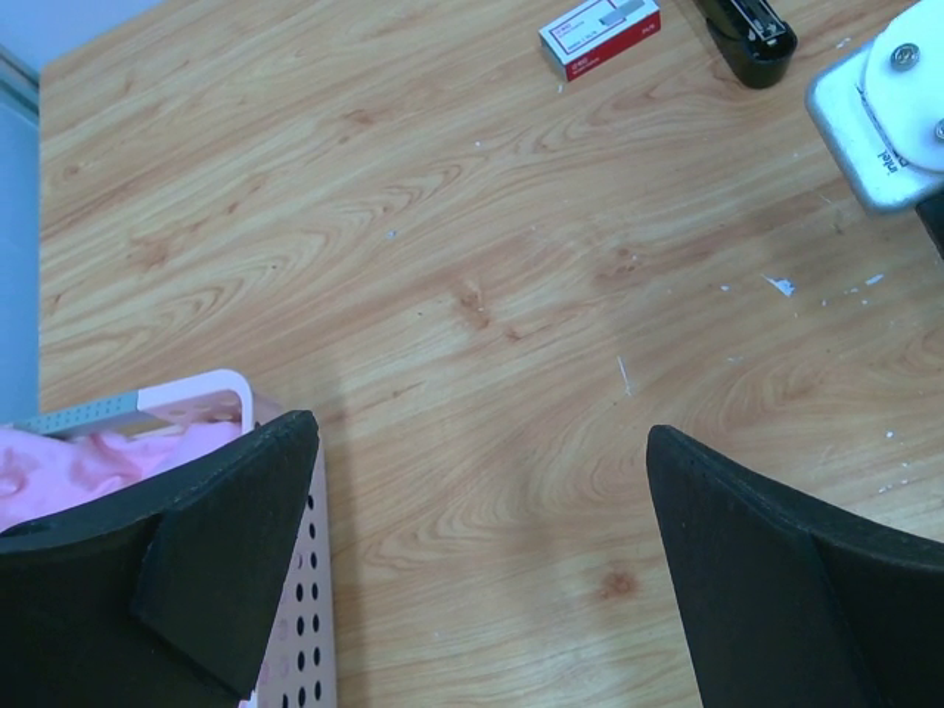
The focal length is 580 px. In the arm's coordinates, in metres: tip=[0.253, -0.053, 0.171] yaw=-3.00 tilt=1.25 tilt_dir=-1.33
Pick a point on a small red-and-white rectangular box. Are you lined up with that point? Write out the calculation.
Small red-and-white rectangular box: at (598, 30)
Spot straight below the gripper: (569, 504)
Gap right in the picture ≈ 0.031 m
Gap up in the picture ≈ 0.290 m
Picture right, in the arm's axes = (cos(yaw), sin(yaw)) = (cos(-3.00), sin(-3.00)) = (-0.990, -0.141)
Picture up, in the arm's axes = (-sin(yaw), cos(yaw)) = (0.141, -0.990)
Move = gap right × picture right + gap up × picture up = 0.031 × (-0.990, -0.141) + 0.290 × (0.141, -0.990) = (0.010, -0.291) m
New position = tip + move = (0.253, -0.053) + (0.010, -0.291) = (0.263, -0.344) m
Distance to move = √(0.010² + (-0.291)²) = 0.291 m
Lined up (within 0.02 m)? 0.291 ≥ 0.02, so no
